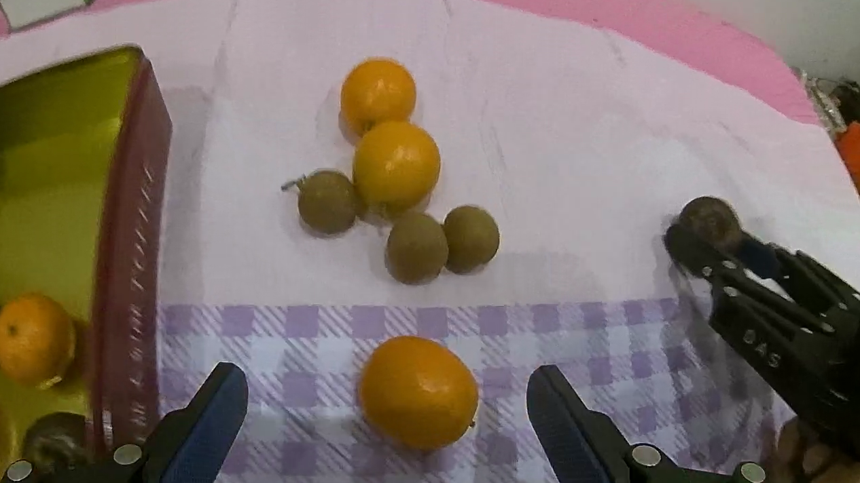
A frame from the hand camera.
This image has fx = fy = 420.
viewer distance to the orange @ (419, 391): 12 cm
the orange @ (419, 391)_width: 4 cm
